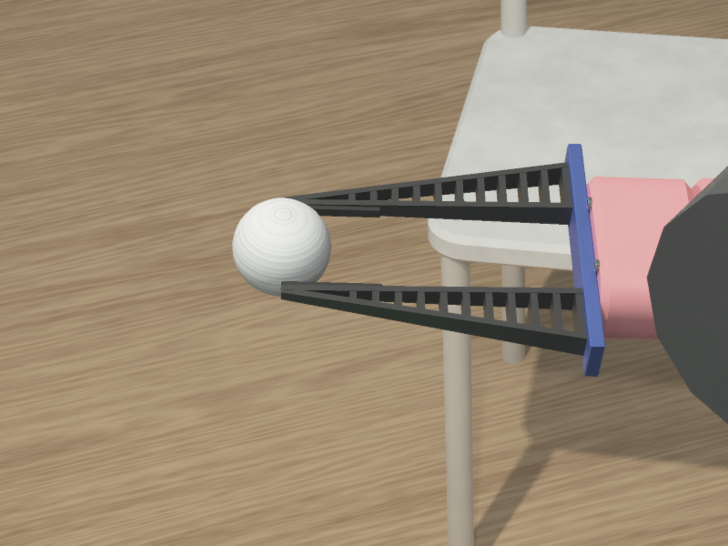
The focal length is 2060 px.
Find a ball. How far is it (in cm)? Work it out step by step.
Location: (280, 245)
Opposite edges: (236, 263), (326, 226)
Size in pixels = √((326 - 236)² + (263 - 226)²) = 97 px
Actual size ≈ 3.9 cm
Depth = focal length · actual size / size in pixels = 2060 · 3.9 / 97 = 82.8 cm
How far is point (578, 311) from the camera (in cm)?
81.2
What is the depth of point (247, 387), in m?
2.53
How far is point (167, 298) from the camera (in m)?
2.68
